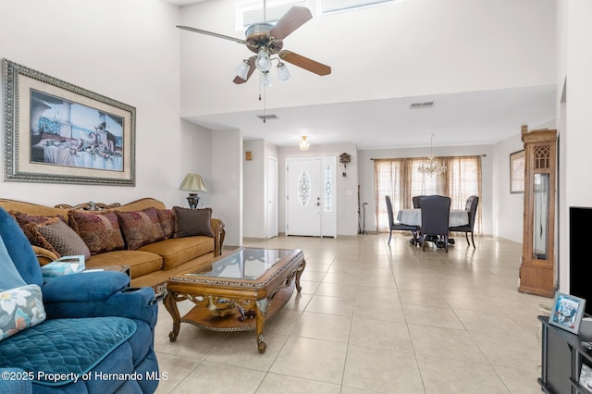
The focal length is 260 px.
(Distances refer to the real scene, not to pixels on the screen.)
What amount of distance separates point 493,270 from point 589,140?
111 inches

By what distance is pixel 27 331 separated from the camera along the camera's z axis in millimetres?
1092

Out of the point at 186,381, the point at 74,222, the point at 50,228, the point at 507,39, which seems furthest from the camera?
the point at 507,39

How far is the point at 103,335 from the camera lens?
42.7 inches

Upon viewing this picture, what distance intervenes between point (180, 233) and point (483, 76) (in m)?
4.44

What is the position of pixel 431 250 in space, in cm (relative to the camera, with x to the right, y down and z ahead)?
(270, 106, 527)

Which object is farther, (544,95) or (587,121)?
(544,95)

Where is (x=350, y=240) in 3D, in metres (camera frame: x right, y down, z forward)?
(1.31, 1.06, 6.38)

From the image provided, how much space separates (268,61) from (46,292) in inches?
81.2

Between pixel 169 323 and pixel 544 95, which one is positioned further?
pixel 544 95

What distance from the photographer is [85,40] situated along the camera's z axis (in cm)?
304

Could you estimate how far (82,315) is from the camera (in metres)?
1.30

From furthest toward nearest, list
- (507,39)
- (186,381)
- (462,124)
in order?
(462,124) → (507,39) → (186,381)

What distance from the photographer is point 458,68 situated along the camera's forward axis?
3.45 meters

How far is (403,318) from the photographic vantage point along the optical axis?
2.28 metres

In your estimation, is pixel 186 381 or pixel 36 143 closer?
pixel 186 381

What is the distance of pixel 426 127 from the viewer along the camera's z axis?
5.22 m

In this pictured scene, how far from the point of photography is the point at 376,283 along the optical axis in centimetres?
320

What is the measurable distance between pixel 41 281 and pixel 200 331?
109 centimetres

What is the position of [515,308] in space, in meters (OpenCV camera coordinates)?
(2.07, 1.05, 2.49)

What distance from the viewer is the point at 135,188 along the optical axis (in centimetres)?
370

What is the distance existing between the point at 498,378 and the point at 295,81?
12.9 feet

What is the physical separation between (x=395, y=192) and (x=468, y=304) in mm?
5110
